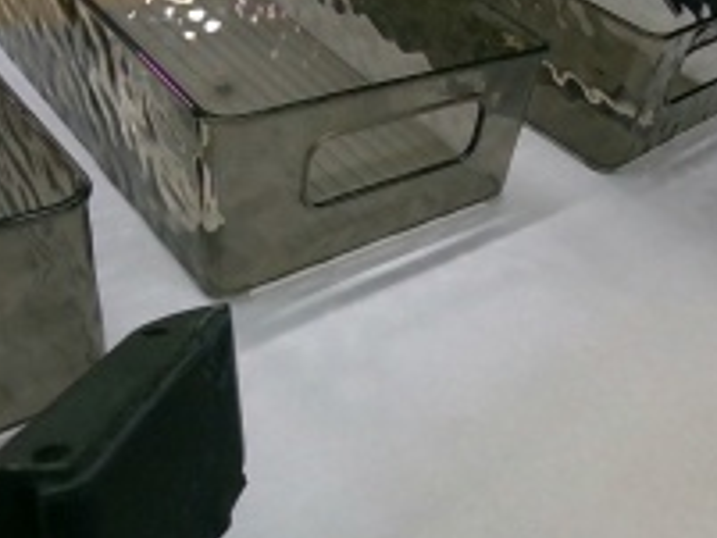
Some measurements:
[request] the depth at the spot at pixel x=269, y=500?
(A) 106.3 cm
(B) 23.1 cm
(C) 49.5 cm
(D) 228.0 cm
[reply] (B) 23.1 cm
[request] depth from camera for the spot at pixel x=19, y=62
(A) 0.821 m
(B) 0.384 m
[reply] (B) 0.384 m
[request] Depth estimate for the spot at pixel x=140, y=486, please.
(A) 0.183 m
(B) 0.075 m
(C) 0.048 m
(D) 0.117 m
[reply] (B) 0.075 m
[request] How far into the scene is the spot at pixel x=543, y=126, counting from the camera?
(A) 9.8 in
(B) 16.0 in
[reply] (B) 16.0 in
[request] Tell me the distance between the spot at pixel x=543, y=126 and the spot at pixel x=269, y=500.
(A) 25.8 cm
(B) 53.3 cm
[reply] (A) 25.8 cm
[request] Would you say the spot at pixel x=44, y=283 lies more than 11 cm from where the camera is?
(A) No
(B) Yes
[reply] (B) Yes
